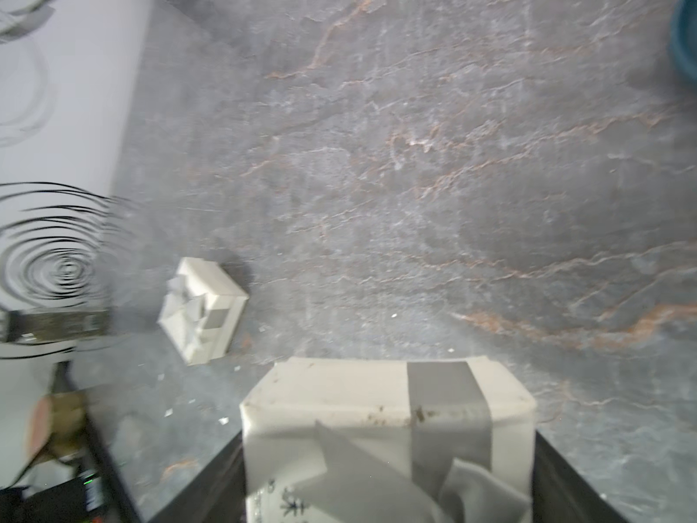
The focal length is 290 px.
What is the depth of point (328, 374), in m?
0.08
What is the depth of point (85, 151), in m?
0.54
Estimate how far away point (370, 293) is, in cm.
22.8
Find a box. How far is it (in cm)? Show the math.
Location: (205, 300)
Edges: (164, 298), (235, 327)
Apparent size = sqrt((235 - 164)^2 + (327 - 298)^2) = 77 px
True size ≈ 7.8 cm
Distance from the camera = focal length * true size / apparent size = 290 * 7.8 / 77 = 29.4 cm
